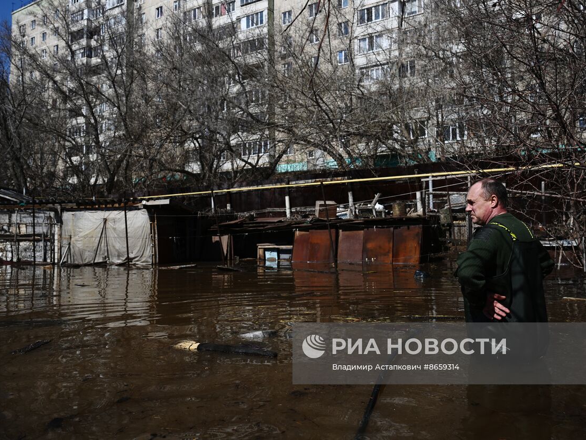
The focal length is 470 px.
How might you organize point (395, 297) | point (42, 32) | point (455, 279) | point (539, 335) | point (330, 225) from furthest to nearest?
point (42, 32), point (330, 225), point (455, 279), point (395, 297), point (539, 335)

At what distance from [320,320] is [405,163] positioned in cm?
1786

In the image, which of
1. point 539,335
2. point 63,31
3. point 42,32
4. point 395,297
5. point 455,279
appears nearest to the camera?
point 539,335

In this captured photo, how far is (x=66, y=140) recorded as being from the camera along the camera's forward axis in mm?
27846

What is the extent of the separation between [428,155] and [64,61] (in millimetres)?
20707

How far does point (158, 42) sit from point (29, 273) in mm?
18333

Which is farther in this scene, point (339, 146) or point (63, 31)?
point (63, 31)

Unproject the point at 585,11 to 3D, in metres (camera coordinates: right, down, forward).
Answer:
(4.30, -3.07, 6.99)

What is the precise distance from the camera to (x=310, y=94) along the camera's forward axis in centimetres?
2184

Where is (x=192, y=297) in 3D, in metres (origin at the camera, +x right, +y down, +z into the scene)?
(-1.85, 1.44, 8.75)

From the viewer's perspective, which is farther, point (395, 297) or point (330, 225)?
point (330, 225)

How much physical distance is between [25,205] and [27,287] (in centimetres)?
1043

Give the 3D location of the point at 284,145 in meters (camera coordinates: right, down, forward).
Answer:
(-0.44, -3.96, 25.36)

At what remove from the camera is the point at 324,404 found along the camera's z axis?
10.4 ft

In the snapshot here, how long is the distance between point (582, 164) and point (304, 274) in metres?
7.67

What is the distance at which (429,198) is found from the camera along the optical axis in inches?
690

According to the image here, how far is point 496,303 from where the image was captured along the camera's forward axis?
3.11 m

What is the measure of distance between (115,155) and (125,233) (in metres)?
9.45

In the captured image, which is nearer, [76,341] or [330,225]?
[76,341]

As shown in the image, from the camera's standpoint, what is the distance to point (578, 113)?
6.49m

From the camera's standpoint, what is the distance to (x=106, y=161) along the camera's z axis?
26505 millimetres

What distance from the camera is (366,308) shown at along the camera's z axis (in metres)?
6.99

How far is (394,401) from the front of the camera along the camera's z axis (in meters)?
3.22
